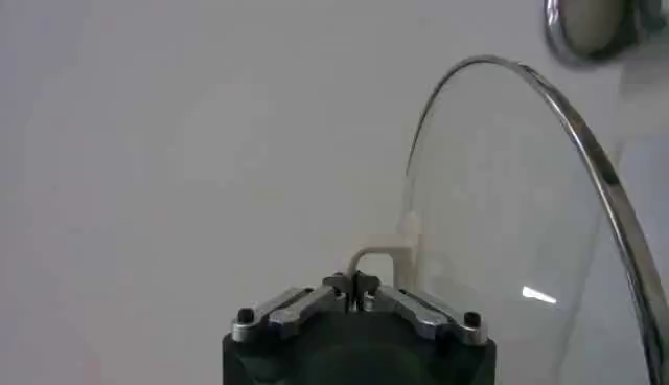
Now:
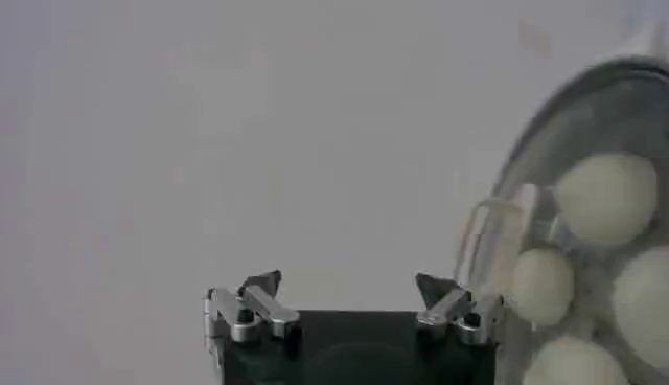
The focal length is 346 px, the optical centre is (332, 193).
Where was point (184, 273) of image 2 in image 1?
[200, 143]
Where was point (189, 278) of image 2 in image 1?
[207, 147]
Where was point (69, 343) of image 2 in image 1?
[110, 245]
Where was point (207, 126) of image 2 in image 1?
out of view
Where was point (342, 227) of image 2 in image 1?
[357, 42]
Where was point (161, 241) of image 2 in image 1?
[165, 115]
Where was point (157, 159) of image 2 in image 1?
[131, 23]
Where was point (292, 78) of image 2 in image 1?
out of view
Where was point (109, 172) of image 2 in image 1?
[85, 53]
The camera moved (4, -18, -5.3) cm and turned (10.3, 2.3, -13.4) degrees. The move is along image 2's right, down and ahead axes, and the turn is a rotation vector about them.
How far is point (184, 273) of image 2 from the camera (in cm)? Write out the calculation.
In image 1: (200, 143)
Lens distortion: small
With the camera's turn undone = (200, 143) rotated by (-10.3, -2.3, 13.4) degrees = (194, 174)
Shift in y = 174 - 273 = -99 px
Pixels from centre = 174 - 193 = -19 px
Depth = (focal length * move down - pixels from centre * move ahead) / shift = (346 * (-18) - (-19) * (-5.3)) / (-99) = (-6228 - 100.7) / (-99) = -6328.7 / (-99) = 63.9 cm
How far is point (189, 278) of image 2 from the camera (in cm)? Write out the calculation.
In image 1: (207, 147)
Lens distortion: small
With the camera's turn undone = (207, 147) rotated by (-10.3, -2.3, 13.4) degrees = (200, 179)
Shift in y = 179 - 278 = -99 px
Pixels from centre = 179 - 193 = -14 px
Depth = (focal length * move down - pixels from centre * move ahead) / shift = (346 * (-18) - (-14) * (-5.3)) / (-99) = (-6228 - 74.2) / (-99) = -6302.2 / (-99) = 63.7 cm
